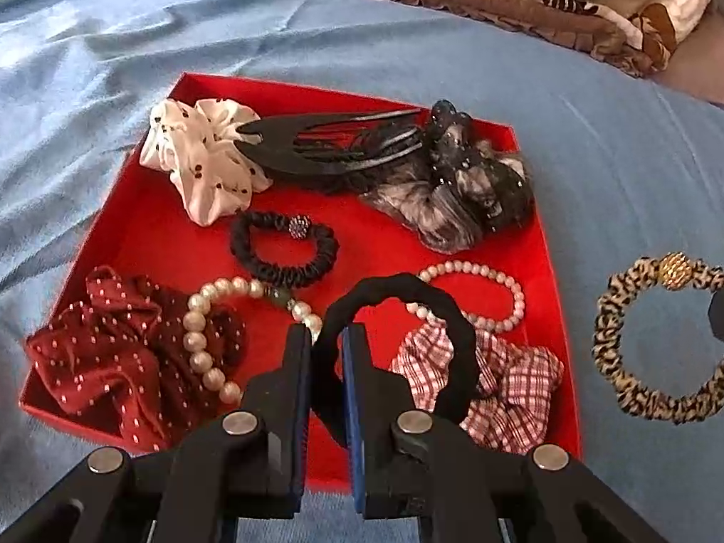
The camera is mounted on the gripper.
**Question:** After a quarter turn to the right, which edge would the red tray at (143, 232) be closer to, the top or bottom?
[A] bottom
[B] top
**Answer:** B

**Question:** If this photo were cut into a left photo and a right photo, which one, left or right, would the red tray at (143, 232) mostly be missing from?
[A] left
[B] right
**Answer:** B

